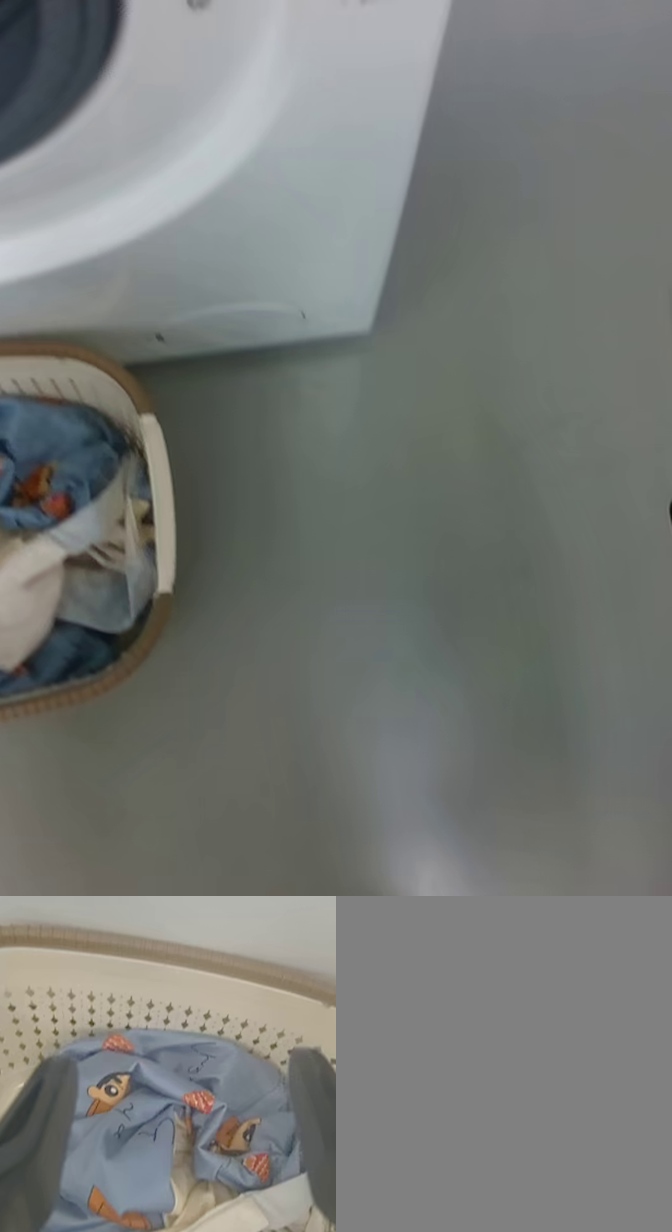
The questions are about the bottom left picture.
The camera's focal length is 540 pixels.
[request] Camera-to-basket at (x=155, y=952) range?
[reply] 295 mm
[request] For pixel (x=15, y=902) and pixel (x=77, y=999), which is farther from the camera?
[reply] pixel (x=77, y=999)
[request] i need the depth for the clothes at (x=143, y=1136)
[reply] 301 mm
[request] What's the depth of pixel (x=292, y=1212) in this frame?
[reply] 306 mm
